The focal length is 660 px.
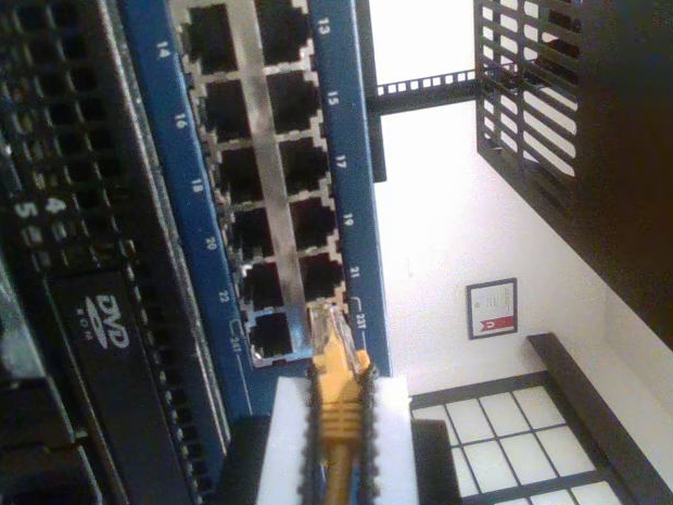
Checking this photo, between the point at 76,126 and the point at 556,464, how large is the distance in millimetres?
4076

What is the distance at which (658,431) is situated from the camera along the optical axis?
383.8 cm

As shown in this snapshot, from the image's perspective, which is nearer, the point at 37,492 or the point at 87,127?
the point at 87,127

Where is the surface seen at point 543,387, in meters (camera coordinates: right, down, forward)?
(1.372, 0.893, 4.391)

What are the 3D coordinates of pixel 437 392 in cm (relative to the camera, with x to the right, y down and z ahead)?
(69.6, 96.0, 453.4)

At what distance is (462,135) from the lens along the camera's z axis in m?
3.67

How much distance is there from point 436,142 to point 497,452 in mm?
1864

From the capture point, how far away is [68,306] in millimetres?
137

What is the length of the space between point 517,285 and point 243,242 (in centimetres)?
428.2

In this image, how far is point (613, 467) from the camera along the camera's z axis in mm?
3663

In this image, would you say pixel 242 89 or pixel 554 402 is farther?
pixel 554 402

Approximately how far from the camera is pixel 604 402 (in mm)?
4068

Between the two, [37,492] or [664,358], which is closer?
[37,492]

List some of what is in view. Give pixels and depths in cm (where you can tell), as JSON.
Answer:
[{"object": "DVD logo", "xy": [93, 318], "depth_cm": 13.9}, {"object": "cable", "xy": [338, 404]}, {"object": "network switch", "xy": [340, 154], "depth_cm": 14.1}, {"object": "small clear plastic plug", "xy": [326, 320]}]

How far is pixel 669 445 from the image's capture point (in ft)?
12.24

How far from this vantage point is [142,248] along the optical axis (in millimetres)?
134

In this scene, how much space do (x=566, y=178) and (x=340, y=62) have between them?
32.3cm

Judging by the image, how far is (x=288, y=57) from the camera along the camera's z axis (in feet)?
0.43
